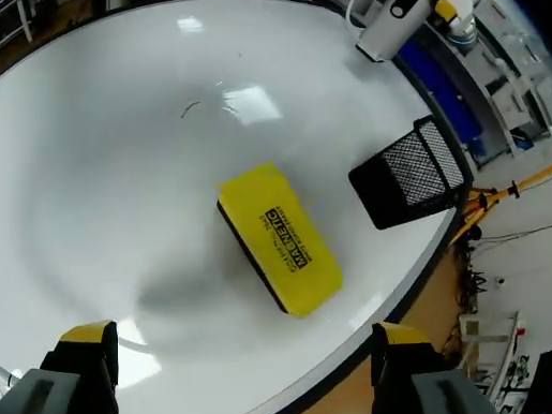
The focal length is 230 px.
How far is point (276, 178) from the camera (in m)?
0.161
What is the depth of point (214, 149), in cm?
18.5
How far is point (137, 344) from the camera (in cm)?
13.7
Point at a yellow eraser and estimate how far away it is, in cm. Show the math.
Position in the image: (264, 212)
Opposite edges: (242, 176), (320, 304)
Size in the image = sqrt((320 - 242)**2 + (304 - 176)**2) = 150 px
Real size ~ 10.7 cm
Distance = focal length * real size / size in the image = 230 * 10.7 / 150 = 16.4 cm
